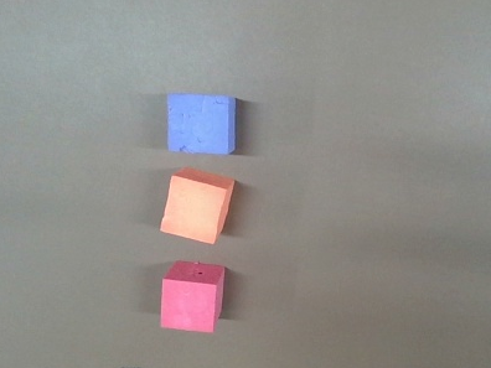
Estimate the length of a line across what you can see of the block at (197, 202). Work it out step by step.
Physical span ~ 7.7 cm
Edges: (189, 237), (205, 171)
Span in the image = sqrt((205 - 189)**2 + (237 - 171)**2) = 68 px
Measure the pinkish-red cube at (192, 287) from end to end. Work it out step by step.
Physical span ~ 7.9 cm
Edges: (188, 330), (195, 262)
Span in the image = sqrt((195 - 188)**2 + (330 - 262)**2) = 68 px
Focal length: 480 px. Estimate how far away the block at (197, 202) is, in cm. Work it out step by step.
Distance = focal length * physical span / span in the image = 480 * 7.7 / 68 = 54.4 cm
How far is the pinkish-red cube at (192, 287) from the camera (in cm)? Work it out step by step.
Distance = focal length * physical span / span in the image = 480 * 7.9 / 68 = 55.8 cm
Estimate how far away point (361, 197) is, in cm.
57.1
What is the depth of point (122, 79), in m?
0.530
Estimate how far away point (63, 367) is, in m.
0.609
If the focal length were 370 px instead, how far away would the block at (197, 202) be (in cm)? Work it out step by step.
Distance = focal length * physical span / span in the image = 370 * 7.7 / 68 = 41.9 cm
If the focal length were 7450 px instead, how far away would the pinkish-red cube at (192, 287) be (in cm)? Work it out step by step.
Distance = focal length * physical span / span in the image = 7450 * 7.9 / 68 = 865.5 cm
